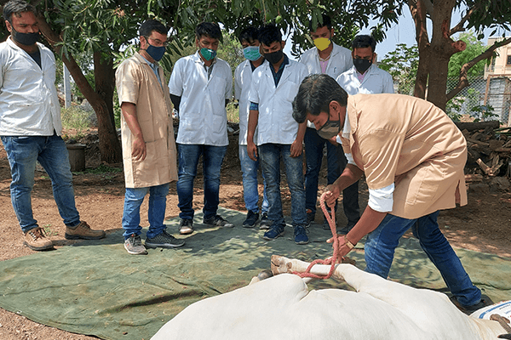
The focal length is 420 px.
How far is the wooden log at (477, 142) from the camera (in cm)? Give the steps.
Edge pixels: (466, 139), (489, 144)
True span ≈ 38.1 cm
Span in pixels = √((489 - 466)² + (144 - 139)²) = 24 px
Depth = focal length · true span / span in pixels = 420 · 38.1 / 24 = 666.8 cm
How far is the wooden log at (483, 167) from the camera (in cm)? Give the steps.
Edge pixels: (477, 159), (490, 173)
True span ≈ 30.3 cm
Span in pixels = √((490 - 477)² + (173 - 159)²) = 19 px
Depth = focal length · true span / span in pixels = 420 · 30.3 / 19 = 669.8 cm
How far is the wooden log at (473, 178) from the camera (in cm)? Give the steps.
Edge pixels: (465, 178), (483, 177)
True span ≈ 28.0 cm
Span in pixels = √((483 - 465)² + (178 - 177)²) = 18 px
Depth = focal length · true span / span in pixels = 420 · 28.0 / 18 = 653.3 cm
